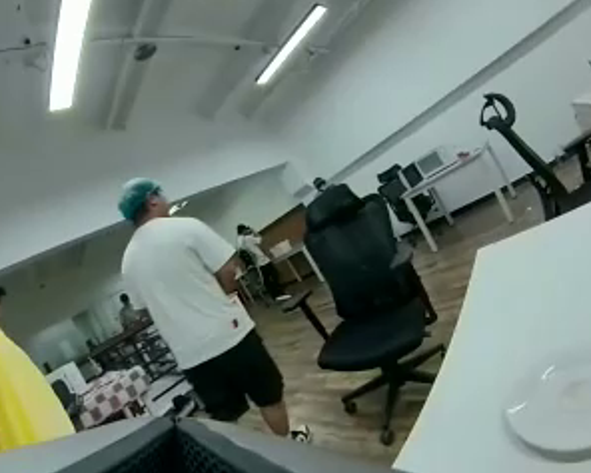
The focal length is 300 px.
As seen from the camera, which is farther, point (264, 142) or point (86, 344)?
point (264, 142)

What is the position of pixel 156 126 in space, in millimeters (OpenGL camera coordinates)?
(-1857, 1625, -3889)

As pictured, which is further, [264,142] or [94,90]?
[264,142]

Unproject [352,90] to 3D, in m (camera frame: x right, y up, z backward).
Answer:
(0.950, 2.193, -4.686)

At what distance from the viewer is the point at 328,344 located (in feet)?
5.120

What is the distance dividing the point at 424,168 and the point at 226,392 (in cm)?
335.0

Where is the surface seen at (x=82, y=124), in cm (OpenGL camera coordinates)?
(-253.1, 152.3, -306.8)

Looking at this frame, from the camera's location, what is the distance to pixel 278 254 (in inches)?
231.94

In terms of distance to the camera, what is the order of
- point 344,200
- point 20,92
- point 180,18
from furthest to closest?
1. point 180,18
2. point 20,92
3. point 344,200

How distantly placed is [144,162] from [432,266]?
11.751ft

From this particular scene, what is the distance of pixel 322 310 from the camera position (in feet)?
12.514

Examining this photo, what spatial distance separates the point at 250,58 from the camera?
3.886 meters

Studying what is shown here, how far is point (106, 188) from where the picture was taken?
10.129 ft

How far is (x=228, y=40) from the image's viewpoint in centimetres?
322.3

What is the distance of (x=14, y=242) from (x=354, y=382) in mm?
3315

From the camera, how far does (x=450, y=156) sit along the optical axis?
351.1 cm

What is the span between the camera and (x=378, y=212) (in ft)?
5.431

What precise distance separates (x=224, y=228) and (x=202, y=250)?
17.176 ft

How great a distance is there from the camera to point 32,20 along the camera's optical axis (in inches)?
64.50

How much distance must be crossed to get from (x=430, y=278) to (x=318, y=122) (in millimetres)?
3268

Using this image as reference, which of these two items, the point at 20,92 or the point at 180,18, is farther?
the point at 180,18

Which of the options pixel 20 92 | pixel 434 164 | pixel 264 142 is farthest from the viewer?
pixel 264 142

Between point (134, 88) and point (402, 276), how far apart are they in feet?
11.176
